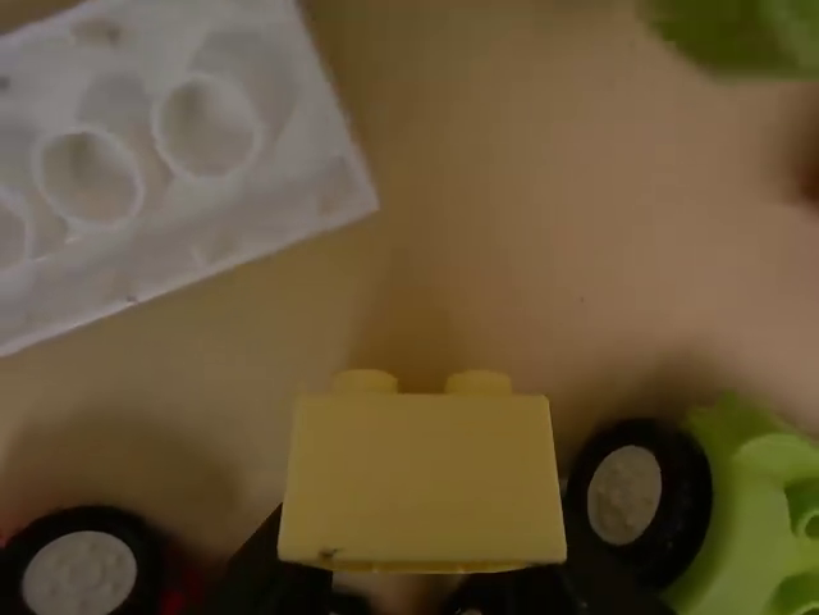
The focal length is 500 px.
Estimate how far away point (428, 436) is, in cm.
6.4
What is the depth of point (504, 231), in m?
0.09
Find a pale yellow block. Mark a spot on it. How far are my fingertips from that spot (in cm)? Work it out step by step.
Where the fingertips would meet: pixel (423, 493), depth ≈ 9.5 cm
Pale yellow block: pixel (407, 483), depth ≈ 6.1 cm
Ahead = object depth − fingertip depth = 6.1 − 9.5 = -3.4 cm
Right of the fingertips ≈ -0.2 cm
Down from the fingertips ≈ -1.4 cm
Straight-line distance = √(ahead² + right² + down²) = √((-3.4)² + (-0.2)² + (-1.4)²) = 3.7 cm
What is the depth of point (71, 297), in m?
0.09
